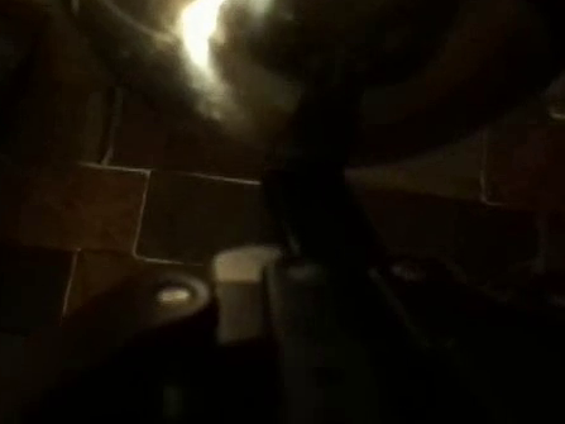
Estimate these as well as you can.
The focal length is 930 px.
Input: How far away from the viewer does the spot at pixel (x=368, y=128) sit? Reply in plain English.
Output: The spot at pixel (x=368, y=128) has a depth from the camera of 0.155 m.
Input: What's the z-distance of the spot at pixel (x=181, y=227) from the camera? Reply in plain English.
Output: The spot at pixel (x=181, y=227) lies at roughly 0.500 m from the camera.
Input: Please determine whether the spot at pixel (x=369, y=63) is closer to the camera than the spot at pixel (x=19, y=286). True or false?
Output: true
Input: Estimate the camera's range to the spot at pixel (x=288, y=68). Reply in plain English.
Output: The z-distance from the camera to the spot at pixel (x=288, y=68) is 0.143 m.
Input: Give me the depth of the spot at pixel (x=163, y=143). Reply in plain English.
Output: The image puts the spot at pixel (x=163, y=143) at a depth of 0.511 m.
Input: Camera distance of the spot at pixel (x=526, y=19)? Reply in plain English.
Output: The range from the camera to the spot at pixel (x=526, y=19) is 0.142 m.
